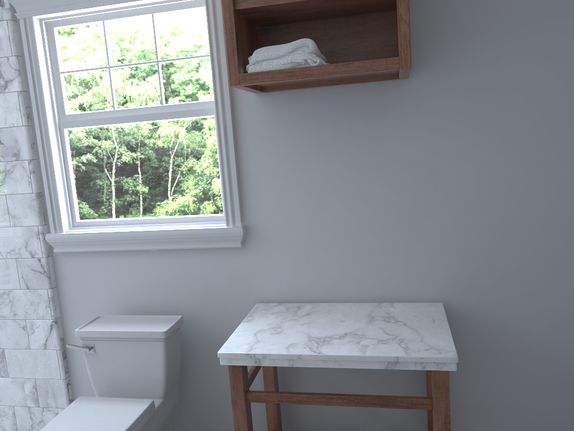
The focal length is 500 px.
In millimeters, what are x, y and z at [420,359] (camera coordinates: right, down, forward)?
(441, 474, 1639)

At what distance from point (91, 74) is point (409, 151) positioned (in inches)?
553

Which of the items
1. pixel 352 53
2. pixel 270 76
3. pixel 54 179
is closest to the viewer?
pixel 270 76

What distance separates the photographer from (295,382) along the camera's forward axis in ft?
7.70

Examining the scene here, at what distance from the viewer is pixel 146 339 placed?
7.13ft

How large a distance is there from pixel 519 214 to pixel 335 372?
41.9 inches

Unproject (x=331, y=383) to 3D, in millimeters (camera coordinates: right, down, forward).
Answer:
(207, 777, 2309)

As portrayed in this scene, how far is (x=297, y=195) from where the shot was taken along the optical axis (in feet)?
7.21

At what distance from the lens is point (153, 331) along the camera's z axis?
2147 mm

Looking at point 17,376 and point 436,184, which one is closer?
point 436,184

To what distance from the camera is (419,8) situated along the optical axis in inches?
77.8

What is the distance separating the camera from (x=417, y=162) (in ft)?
6.79

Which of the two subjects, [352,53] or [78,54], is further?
[78,54]

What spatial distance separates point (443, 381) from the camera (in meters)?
1.66

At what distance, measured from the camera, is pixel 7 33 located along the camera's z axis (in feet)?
7.61

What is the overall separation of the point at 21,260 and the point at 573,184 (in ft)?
15.1

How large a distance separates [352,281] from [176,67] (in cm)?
1357

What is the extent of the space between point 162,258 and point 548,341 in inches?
68.9

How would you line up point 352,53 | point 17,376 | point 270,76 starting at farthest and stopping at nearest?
point 17,376 → point 352,53 → point 270,76

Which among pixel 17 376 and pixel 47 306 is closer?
pixel 47 306

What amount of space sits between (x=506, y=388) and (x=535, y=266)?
551 millimetres

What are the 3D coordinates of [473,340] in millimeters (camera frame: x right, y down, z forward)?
(806, 540, 2143)

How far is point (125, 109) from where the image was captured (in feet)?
7.80
